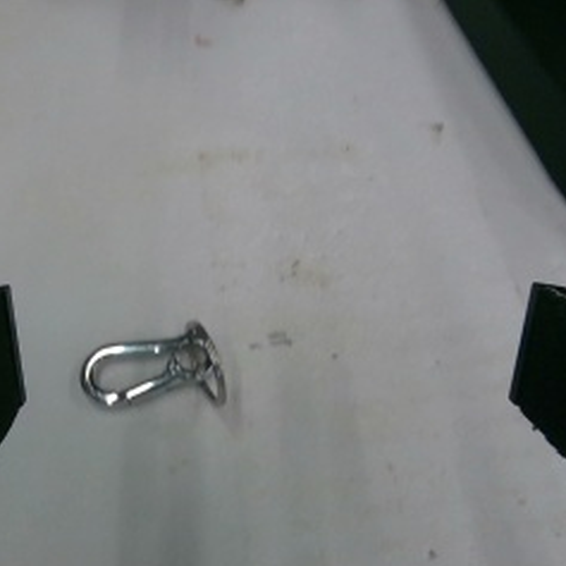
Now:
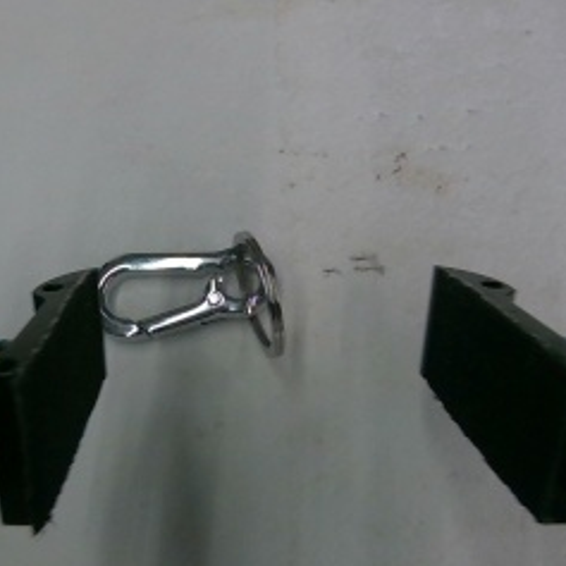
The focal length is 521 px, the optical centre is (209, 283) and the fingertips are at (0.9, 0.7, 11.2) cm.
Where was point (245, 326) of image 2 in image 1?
[197, 389]
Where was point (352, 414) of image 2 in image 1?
[279, 444]
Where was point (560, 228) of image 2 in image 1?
[404, 305]
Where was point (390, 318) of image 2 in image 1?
[299, 375]
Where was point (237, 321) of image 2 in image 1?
[191, 385]
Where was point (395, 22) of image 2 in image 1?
[283, 173]
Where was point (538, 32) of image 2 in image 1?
[377, 178]
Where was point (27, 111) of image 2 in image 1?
[24, 243]
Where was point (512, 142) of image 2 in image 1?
[368, 250]
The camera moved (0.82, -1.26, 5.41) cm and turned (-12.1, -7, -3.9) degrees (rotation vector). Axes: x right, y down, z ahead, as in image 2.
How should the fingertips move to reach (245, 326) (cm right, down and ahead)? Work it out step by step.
Match in image 1: (197, 389)
Lens distortion: small
With the camera's turn undone = (197, 389) rotated by (12.1, 7, 3.9) degrees = (257, 279)
Disparity in y = 279 − 326 = -47 px
Pixels from centre = 279 − 283 = -4 px
Depth = (focal length × move down − pixels from centre × move ahead) / disparity = (521 × (-1.26) − (-4) × 5.41) / (-47) = (-656.46 − (-21.64)) / (-47) = -634.82 / (-47) = 13.5 cm
Right of the camera = (x − centre x) × depth / focal length = (245 − 209) × 13.5 / 521 = 0.9 cm
Down from the camera = (y − centre y) × depth / focal length = (326 − 283) × 13.5 / 521 = 1.1 cm
From the fingertips = (right, down, depth) − fingertips = (0.9, 1.1, 13.5) − (0.9, 0.7, 11.2) = (0.0, 0.4, 2.3) cm
Between the fingers? no
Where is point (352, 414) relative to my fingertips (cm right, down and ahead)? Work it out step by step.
Match in image 1: (279, 444)
Lens distortion: small
With the camera's turn undone = (279, 444) rotated by (12.1, 7, 3.9) degrees = (334, 338)
Disparity in y = 338 − 414 = -76 px
Pixels from centre = 338 − 283 = 55 px
Depth = (focal length × move down − pixels from centre × move ahead) / disparity = (521 × (-1.26) − 55 × 5.41) / (-76) = (-656.46 − 297.55) / (-76) = -954.01 / (-76) = 12.6 cm
Right of the camera = (x − centre x) × depth / focal length = (352 − 209) × 12.6 / 521 = 3.5 cm
Down from the camera = (y − centre y) × depth / focal length = (414 − 283) × 12.6 / 521 = 3.2 cm
From the fingertips = (right, down, depth) − fingertips = (3.5, 3.2, 12.6) − (0.9, 0.7, 11.2) = (2.6, 2.5, 1.4) cm
Between the fingers? no
